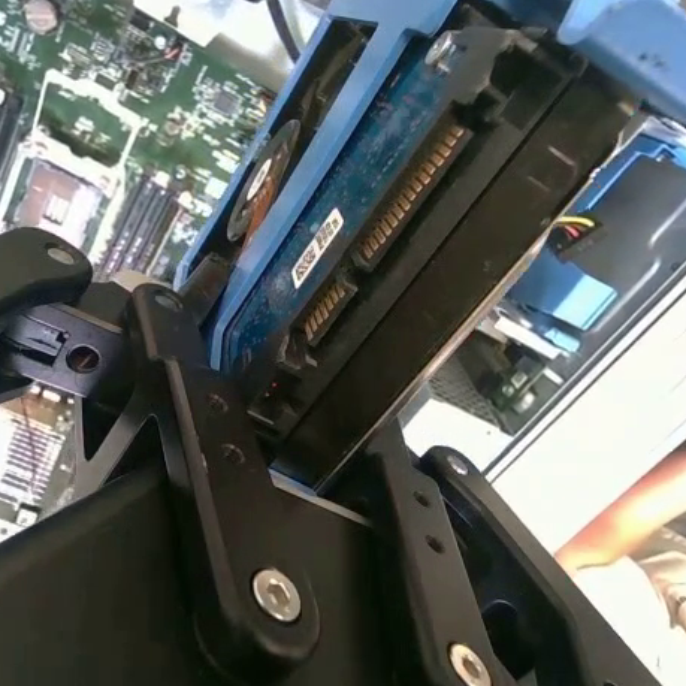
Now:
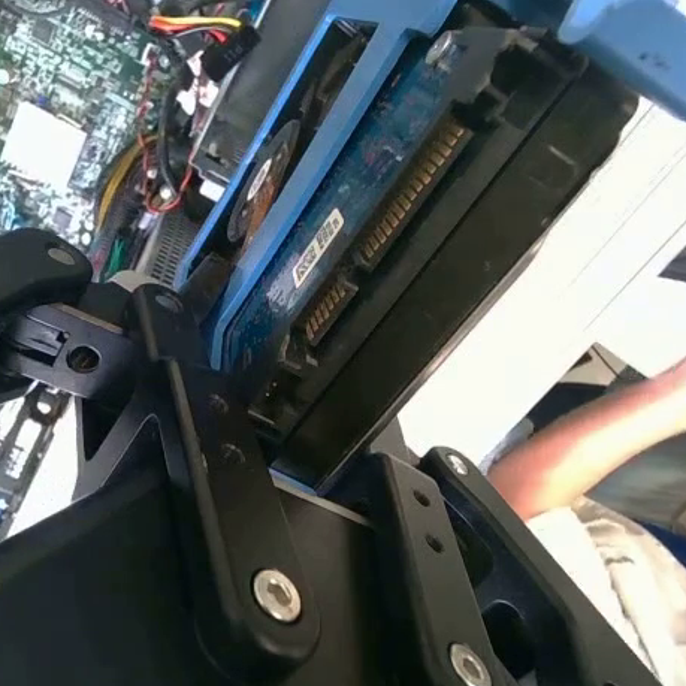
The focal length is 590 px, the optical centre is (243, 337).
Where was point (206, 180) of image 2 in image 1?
[502, 318]
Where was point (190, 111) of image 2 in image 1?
hidden
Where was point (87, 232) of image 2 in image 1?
hidden
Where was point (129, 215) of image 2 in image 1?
hidden
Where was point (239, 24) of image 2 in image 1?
[593, 224]
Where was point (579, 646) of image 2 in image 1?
on the gripper
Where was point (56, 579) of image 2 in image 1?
on the gripper
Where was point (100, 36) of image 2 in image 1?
hidden
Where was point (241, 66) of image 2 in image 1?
hidden
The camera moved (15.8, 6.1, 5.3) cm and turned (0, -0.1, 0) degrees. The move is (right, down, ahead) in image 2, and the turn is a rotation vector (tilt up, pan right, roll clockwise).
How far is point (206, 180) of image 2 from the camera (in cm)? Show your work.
Same point in image 1: (502, 318)
Lens distortion: small
With the camera's turn undone = (502, 318) rotated by (0, 0.1, 0) degrees = (503, 318)
Shift in x = 503 − 206 = 297 px
Pixels from centre = 503 − 243 = 260 px
Depth = (focal length × move right − pixels from centre × move ahead) / shift = (590 × 15.8 − 260 × 5.3) / 297 = (9322 − 1378) / 297 = 7944 / 297 = 26.7 cm
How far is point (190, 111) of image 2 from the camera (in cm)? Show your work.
Same point in image 1: hidden, so can't triangulate
Depth by eye ≈ 32.7 cm
